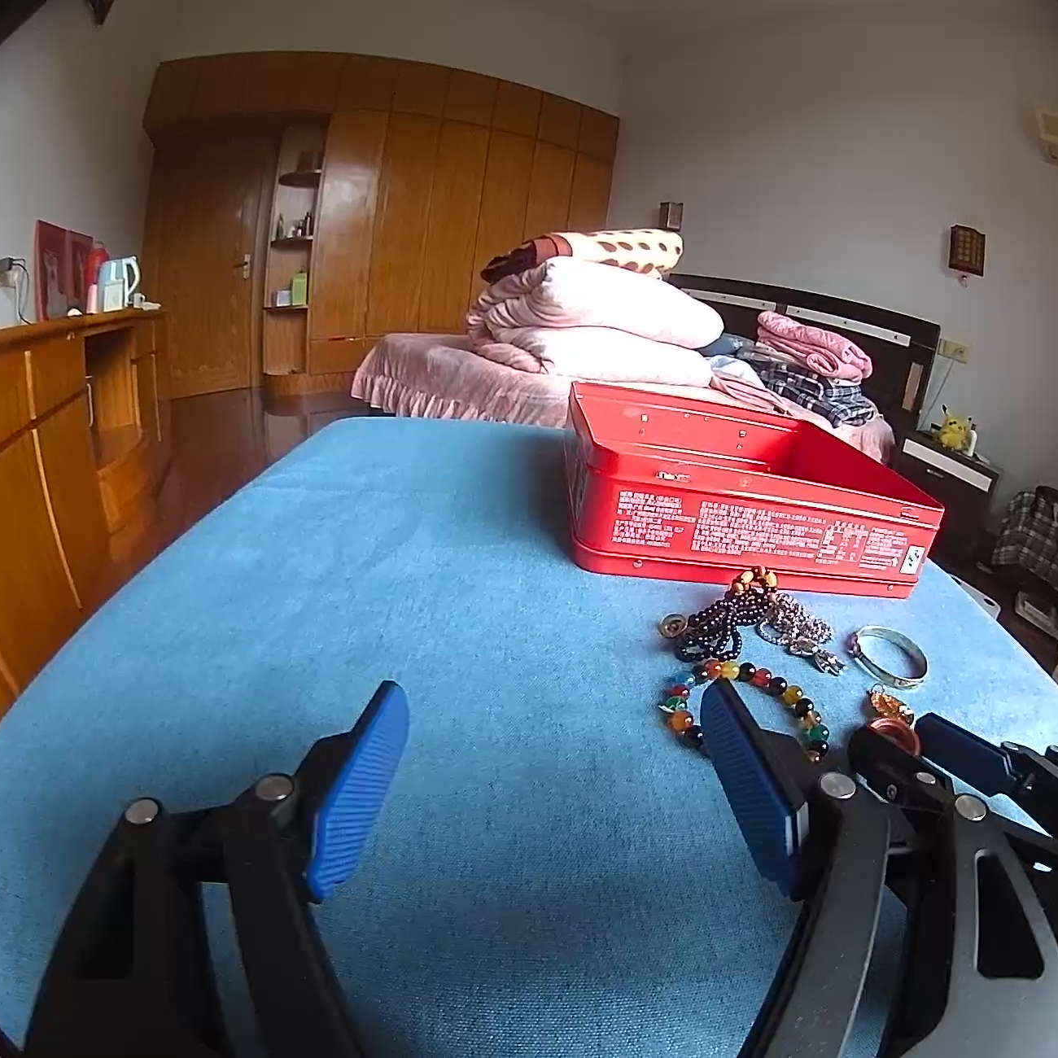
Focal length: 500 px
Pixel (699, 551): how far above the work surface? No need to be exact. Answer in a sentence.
It's 2 centimeters up.

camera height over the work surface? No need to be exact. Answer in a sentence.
It's 13 centimeters up.

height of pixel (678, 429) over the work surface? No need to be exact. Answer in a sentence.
It's 3 centimeters up.

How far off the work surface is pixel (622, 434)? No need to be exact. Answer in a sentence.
It's 2 centimeters up.

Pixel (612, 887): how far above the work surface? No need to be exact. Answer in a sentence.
It's 0 centimeters up.

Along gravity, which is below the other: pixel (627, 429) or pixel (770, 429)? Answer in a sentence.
It's pixel (627, 429).

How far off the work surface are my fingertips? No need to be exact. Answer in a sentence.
I'd estimate 4 centimeters.

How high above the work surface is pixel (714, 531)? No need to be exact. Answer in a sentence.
It's 3 centimeters up.

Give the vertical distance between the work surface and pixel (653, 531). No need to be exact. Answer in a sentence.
Its height is 3 centimeters.

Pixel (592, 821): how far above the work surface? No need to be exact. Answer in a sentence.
It's 0 centimeters up.

